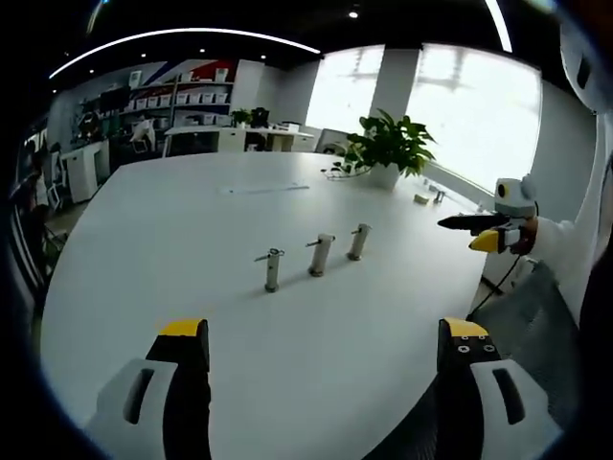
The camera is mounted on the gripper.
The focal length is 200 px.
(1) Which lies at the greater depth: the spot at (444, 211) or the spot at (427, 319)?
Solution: the spot at (444, 211)
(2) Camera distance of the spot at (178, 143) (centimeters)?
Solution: 291.2 cm
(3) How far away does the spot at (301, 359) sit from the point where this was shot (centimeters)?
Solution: 18.5 cm
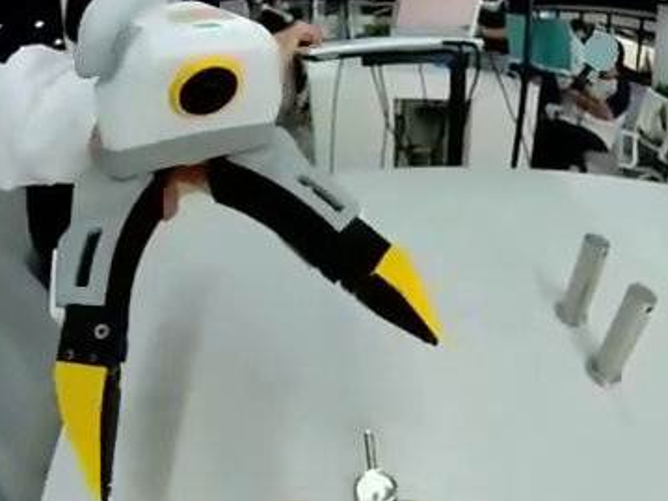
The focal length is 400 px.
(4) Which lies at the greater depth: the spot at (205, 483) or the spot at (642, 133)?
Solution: the spot at (642, 133)
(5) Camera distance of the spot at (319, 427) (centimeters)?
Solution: 18.5 cm
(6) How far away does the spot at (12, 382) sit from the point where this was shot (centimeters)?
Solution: 18.1 cm
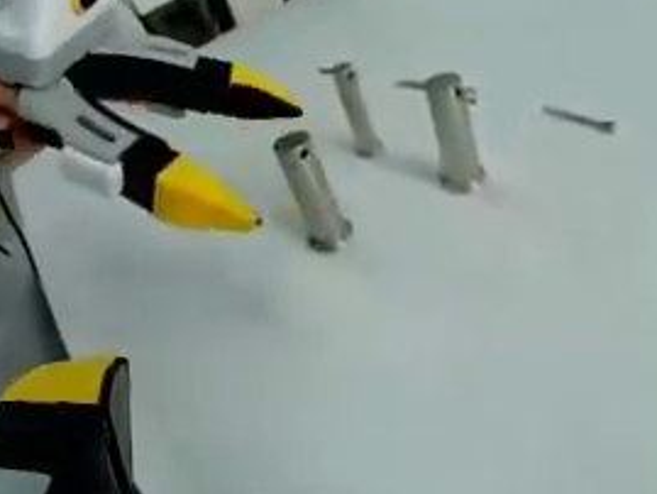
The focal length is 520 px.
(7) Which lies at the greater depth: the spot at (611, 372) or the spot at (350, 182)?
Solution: the spot at (350, 182)
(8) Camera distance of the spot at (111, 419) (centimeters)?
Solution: 8.7 cm
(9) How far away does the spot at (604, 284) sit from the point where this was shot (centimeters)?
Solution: 20.1 cm
